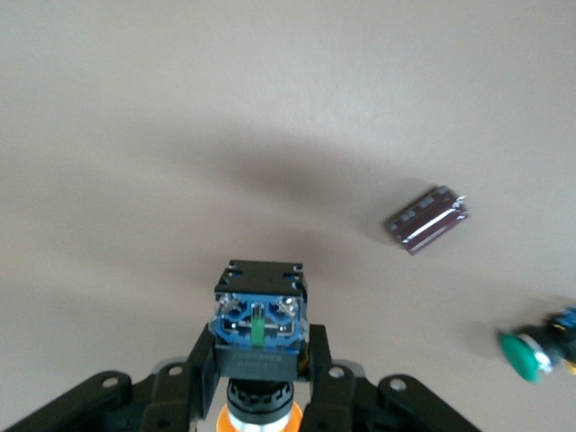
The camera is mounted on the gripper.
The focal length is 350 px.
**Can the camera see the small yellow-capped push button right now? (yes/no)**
yes

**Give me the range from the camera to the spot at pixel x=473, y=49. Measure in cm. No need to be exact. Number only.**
25

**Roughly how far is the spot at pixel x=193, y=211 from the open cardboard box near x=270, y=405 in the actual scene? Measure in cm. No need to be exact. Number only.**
no open cardboard box visible

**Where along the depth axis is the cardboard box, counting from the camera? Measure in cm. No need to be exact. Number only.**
no cardboard box in view

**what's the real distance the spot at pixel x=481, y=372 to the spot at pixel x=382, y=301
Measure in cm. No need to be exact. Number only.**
11

